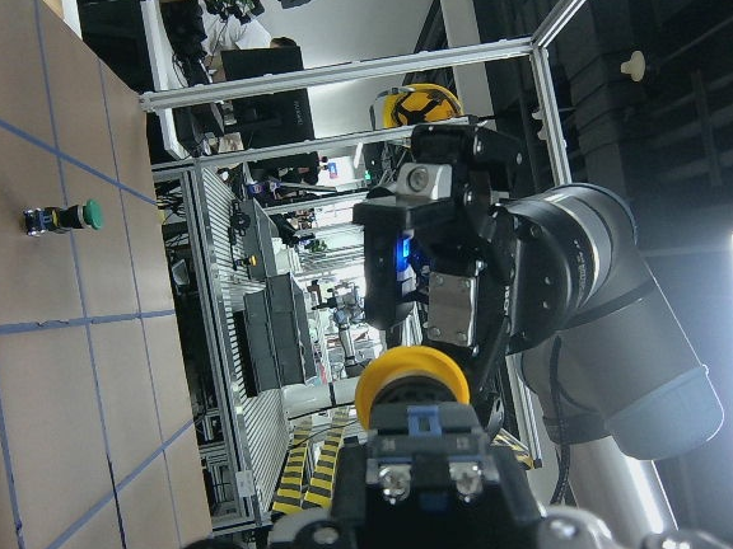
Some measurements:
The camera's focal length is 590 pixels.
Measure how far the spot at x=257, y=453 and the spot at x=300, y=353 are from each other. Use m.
0.36
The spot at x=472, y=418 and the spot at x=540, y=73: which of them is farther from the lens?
spot at x=540, y=73
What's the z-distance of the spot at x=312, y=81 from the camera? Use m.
1.32
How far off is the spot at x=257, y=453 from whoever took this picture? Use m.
2.01
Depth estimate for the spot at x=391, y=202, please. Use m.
0.21
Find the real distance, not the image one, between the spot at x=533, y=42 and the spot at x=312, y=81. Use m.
0.50
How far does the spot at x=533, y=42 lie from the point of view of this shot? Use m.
1.28
